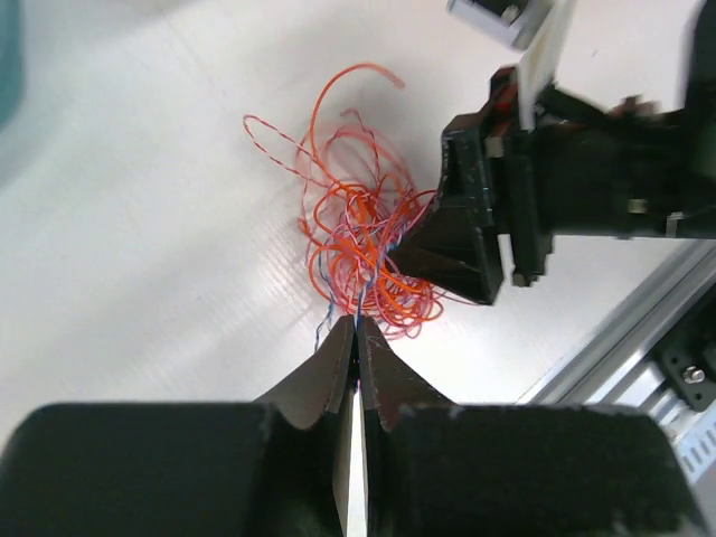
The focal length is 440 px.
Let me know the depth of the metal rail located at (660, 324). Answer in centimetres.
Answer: Estimated at 36.3 centimetres.
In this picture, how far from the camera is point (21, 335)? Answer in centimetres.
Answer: Depth: 26.9 centimetres.
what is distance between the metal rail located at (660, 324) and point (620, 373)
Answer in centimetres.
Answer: That's roughly 5.7 centimetres.
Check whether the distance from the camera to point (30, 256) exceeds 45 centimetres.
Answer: No.
